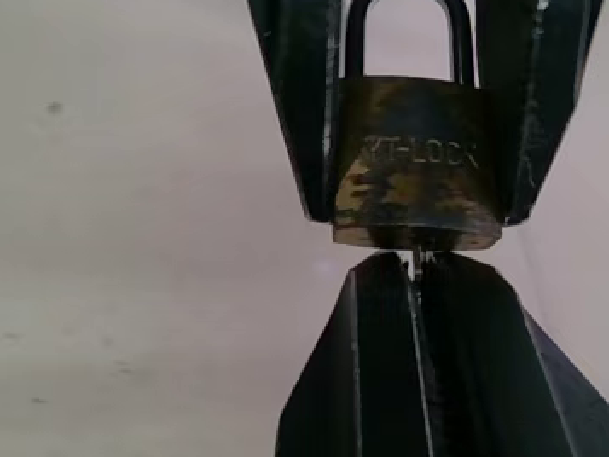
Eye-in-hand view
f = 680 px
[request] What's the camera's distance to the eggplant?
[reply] No eggplant in view.
[request] Point to a thin silvery key blade, then give the depth in centimetres.
[reply] (x=415, y=251), 8.8 centimeters
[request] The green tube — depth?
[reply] No green tube in view.
[request] Is pixel (x=359, y=108) at less than 20 centimeters from the camera? Return a boolean.
[reply] True
